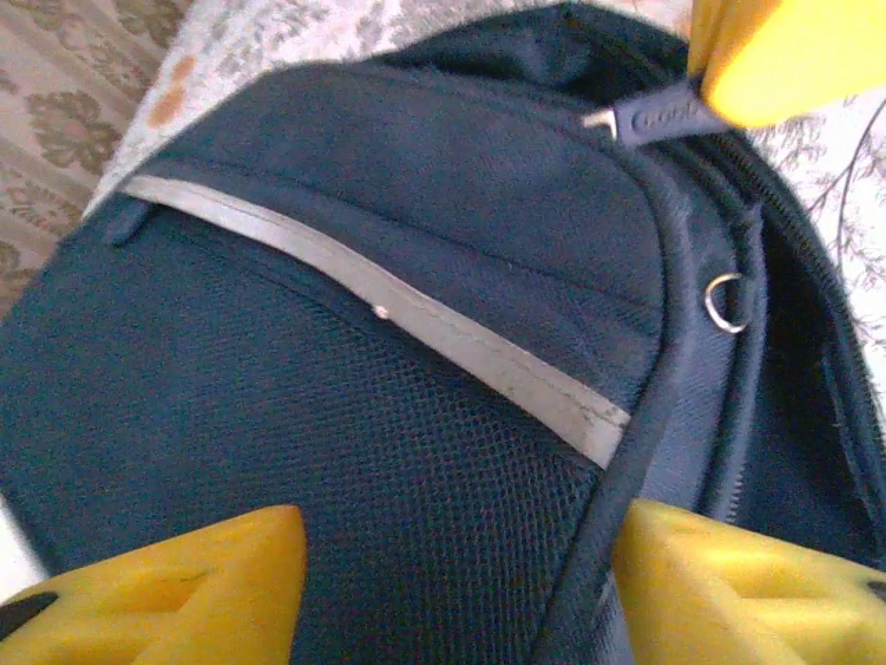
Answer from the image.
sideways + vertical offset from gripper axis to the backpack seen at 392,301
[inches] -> 0.5 left, 1.1 up
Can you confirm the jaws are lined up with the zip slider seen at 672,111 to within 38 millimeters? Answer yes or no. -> No.
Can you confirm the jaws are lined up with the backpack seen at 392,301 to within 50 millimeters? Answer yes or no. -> Yes.
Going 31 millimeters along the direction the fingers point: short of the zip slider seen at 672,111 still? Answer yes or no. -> Yes.
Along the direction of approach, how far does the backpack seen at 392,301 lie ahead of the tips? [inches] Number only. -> 1.5
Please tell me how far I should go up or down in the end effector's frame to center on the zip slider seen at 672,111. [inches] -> 2.5 up
